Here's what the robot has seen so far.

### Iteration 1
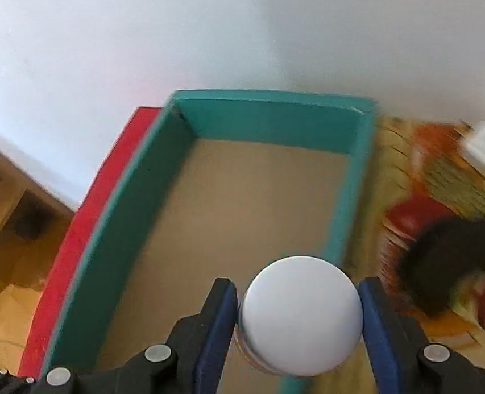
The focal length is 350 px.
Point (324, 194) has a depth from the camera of 271 millimetres.
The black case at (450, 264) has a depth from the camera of 177 millimetres.

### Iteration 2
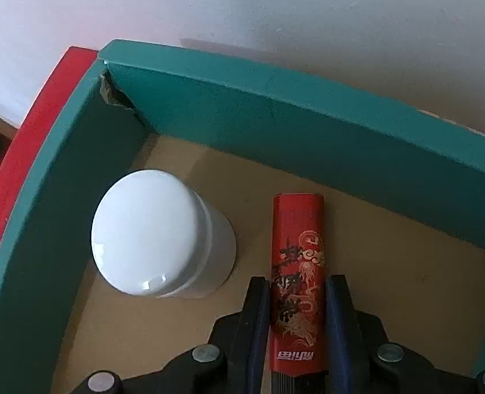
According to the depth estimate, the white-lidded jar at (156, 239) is 102 millimetres from the camera.
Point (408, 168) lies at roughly 94 millimetres from the camera.
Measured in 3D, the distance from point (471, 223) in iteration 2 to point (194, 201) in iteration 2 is 93 millimetres.
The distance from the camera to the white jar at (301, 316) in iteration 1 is 100 millimetres.
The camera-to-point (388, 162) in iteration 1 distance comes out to 263 millimetres.
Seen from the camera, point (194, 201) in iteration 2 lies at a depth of 105 millimetres.
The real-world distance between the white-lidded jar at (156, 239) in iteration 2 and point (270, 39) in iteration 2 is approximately 83 millimetres.
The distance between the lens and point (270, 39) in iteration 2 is 123 millimetres.
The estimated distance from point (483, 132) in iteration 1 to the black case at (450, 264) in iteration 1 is 121 millimetres.
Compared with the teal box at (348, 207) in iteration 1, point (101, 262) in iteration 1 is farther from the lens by 71 millimetres.
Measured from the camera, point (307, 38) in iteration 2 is 115 millimetres away.
